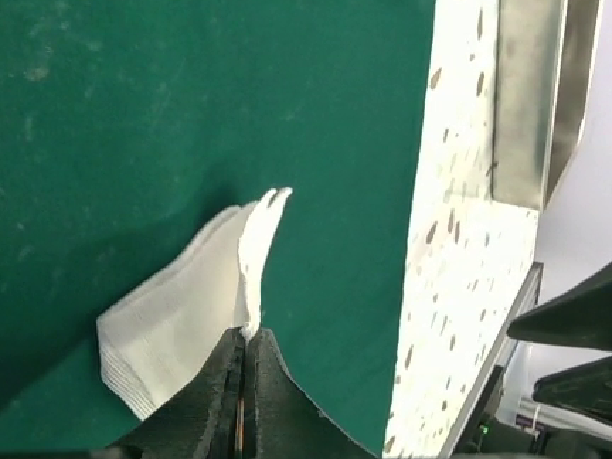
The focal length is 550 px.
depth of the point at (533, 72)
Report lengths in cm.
42.3 cm

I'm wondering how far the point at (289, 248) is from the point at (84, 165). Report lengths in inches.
4.2 in

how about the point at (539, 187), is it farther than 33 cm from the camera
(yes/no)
yes

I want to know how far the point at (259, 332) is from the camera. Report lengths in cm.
13.6 cm

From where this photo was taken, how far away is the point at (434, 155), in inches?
14.0 in

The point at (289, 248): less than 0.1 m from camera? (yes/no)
no

